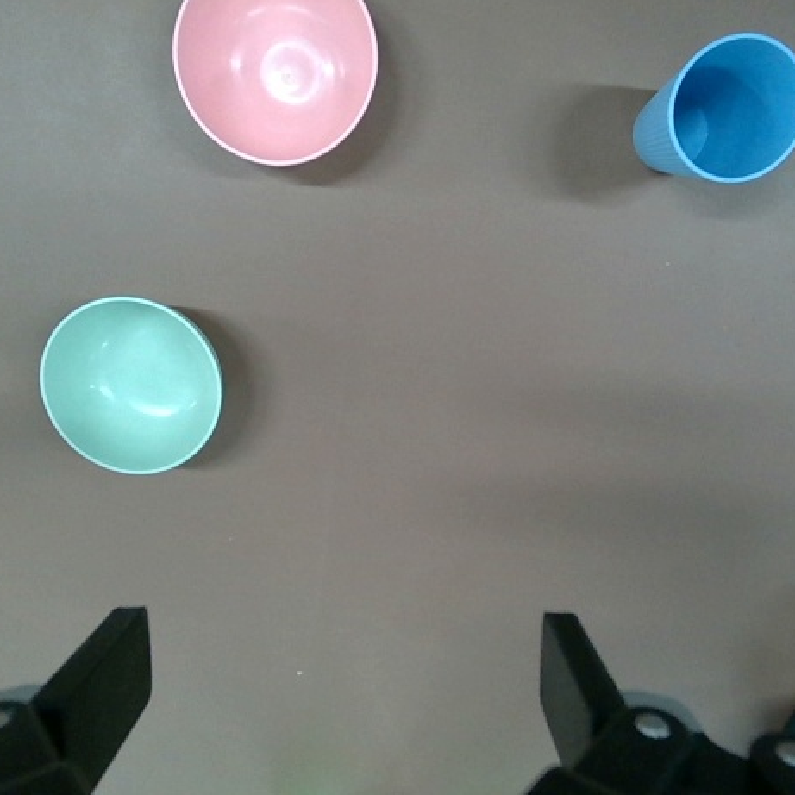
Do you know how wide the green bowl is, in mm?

133 mm.

